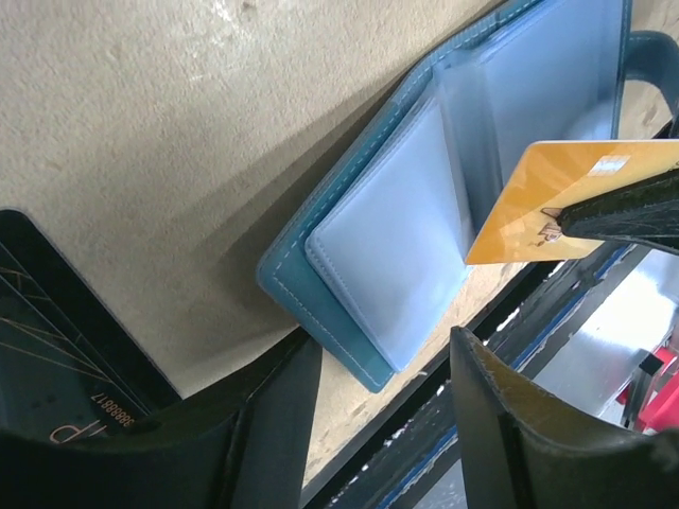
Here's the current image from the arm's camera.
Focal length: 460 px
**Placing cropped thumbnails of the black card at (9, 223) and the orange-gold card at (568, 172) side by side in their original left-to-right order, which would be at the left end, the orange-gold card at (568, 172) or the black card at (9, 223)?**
the black card

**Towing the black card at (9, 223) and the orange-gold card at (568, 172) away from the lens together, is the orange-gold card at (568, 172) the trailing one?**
no

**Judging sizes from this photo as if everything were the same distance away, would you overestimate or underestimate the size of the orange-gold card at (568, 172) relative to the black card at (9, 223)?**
underestimate

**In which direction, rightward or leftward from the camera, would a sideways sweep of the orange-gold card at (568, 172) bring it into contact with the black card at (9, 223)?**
leftward

